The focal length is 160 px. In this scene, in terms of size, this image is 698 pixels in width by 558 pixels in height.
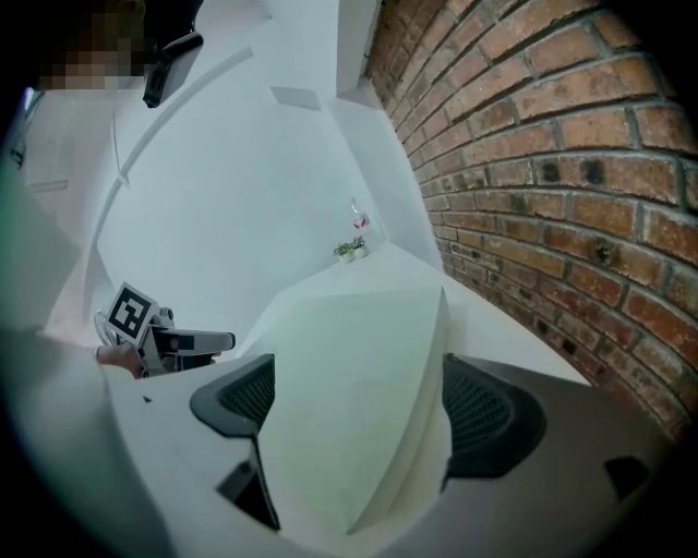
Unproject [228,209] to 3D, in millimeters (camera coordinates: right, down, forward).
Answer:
(-653, -356, 732)

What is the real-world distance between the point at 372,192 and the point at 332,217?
24.0 cm

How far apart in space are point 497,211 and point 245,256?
1070 millimetres

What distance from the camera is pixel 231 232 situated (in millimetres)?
773

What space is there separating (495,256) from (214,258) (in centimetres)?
128.9

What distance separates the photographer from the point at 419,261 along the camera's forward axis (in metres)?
0.425

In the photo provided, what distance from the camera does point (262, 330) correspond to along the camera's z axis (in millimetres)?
482

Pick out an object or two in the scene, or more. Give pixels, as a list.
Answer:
- brick wall (567,165)

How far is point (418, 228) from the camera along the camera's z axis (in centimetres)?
69.7

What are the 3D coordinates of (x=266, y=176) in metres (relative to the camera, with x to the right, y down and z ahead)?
(-0.417, -0.500, 0.698)

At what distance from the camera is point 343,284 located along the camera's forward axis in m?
0.521

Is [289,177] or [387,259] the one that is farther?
[289,177]

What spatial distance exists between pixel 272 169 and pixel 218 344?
832 millimetres

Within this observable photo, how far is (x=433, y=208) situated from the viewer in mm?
587

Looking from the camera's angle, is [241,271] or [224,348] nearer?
[224,348]

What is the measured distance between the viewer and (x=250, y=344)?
0.417 m

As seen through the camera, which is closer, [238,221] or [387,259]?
[387,259]

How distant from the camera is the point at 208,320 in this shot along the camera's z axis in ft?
3.115
